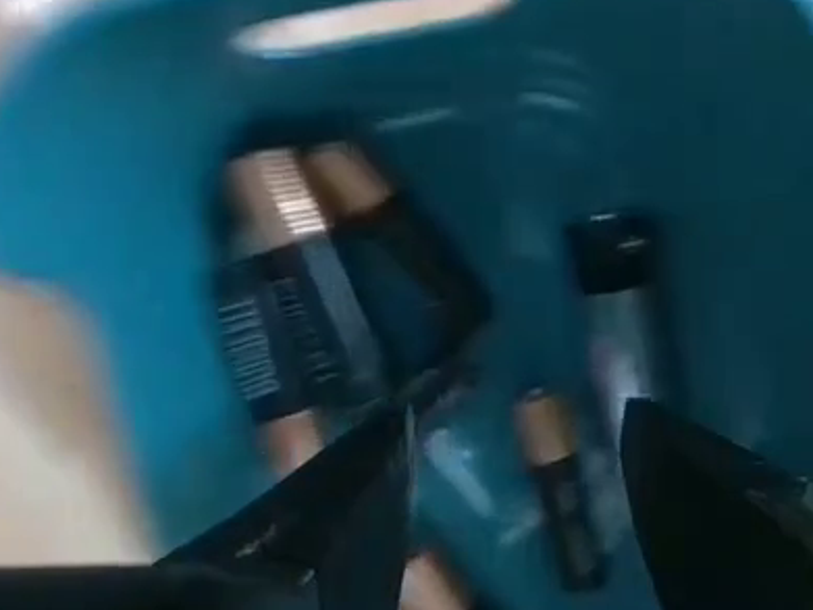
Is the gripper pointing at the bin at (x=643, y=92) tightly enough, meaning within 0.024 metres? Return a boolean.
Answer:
false
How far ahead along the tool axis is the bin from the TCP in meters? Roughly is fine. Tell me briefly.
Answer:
About 0.04 metres, forward only.
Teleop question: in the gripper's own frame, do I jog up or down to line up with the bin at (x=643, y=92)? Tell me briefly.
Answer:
You'd move up.
